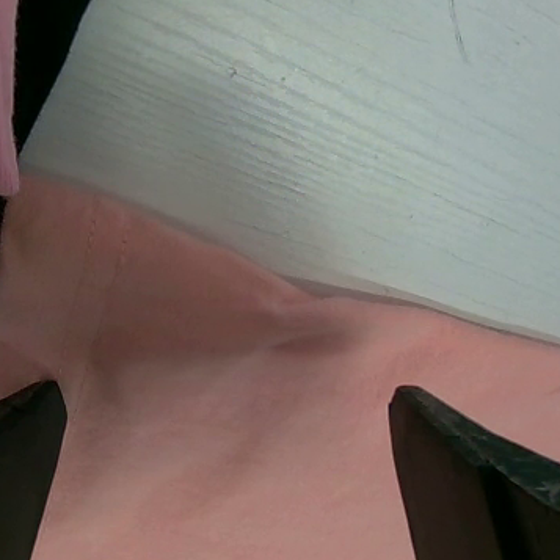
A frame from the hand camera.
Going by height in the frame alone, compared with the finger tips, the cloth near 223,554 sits lower.
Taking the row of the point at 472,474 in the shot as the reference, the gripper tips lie above it.
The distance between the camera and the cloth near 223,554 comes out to 19 centimetres.
